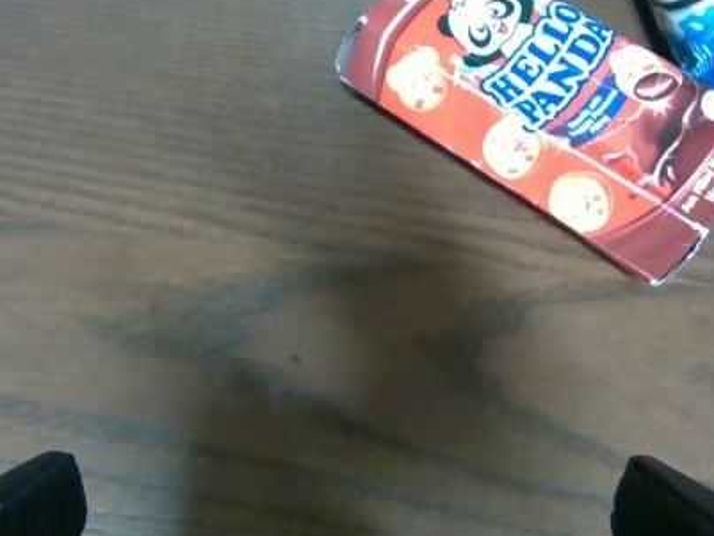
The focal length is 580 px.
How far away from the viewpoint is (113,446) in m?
0.186

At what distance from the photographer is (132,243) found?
0.703ft

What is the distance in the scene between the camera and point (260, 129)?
9.31 inches

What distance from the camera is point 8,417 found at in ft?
0.616

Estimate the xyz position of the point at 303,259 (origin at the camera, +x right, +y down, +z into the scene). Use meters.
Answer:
(-0.020, -0.003, 0.216)

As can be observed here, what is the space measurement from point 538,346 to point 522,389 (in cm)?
1.7

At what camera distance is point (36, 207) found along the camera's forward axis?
0.217 m

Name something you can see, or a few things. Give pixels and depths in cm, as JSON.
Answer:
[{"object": "Hello Panda box", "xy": [554, 111], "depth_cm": 20.1}]

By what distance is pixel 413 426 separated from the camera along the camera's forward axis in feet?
0.640

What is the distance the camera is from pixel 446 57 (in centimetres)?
20.7

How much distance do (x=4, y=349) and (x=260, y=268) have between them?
0.093 metres

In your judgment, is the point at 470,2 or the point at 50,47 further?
the point at 50,47

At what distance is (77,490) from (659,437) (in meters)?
0.184

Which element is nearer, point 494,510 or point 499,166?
point 494,510

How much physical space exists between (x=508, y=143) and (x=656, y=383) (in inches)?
3.95

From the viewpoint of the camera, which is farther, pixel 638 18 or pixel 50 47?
pixel 638 18

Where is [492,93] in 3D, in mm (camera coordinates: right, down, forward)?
(47, -61, 204)

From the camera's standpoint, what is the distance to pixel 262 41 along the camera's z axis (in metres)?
0.254
